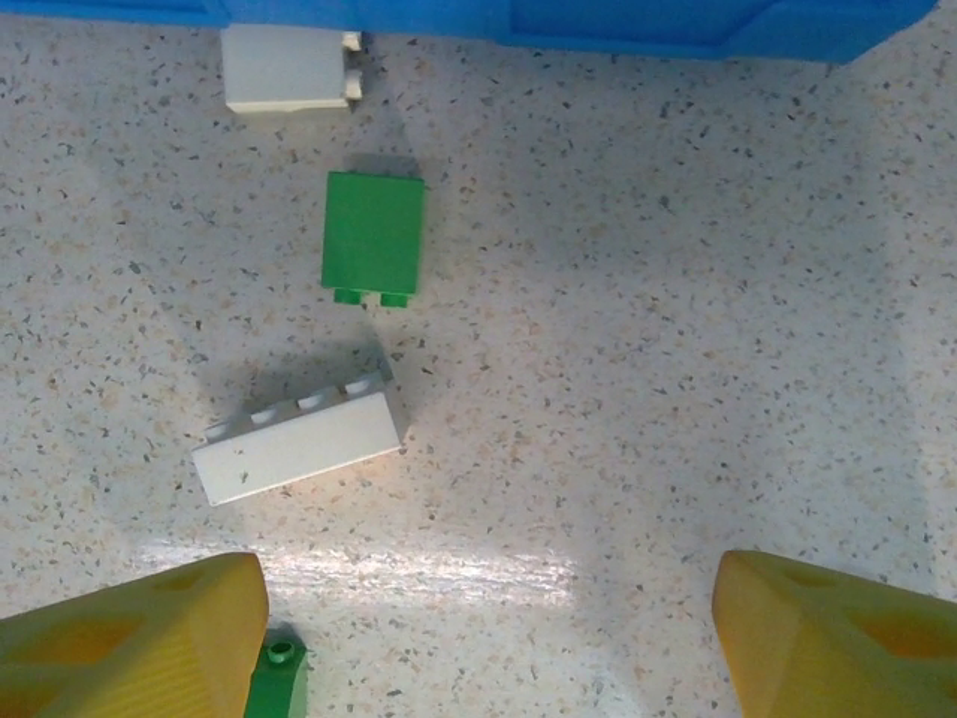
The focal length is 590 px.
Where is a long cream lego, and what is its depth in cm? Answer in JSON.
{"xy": [301, 443], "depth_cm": 18.2}
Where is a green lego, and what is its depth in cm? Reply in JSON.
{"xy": [373, 232], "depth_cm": 19.2}
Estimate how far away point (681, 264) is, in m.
0.21
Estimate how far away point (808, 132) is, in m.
0.21
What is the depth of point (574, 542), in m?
0.22
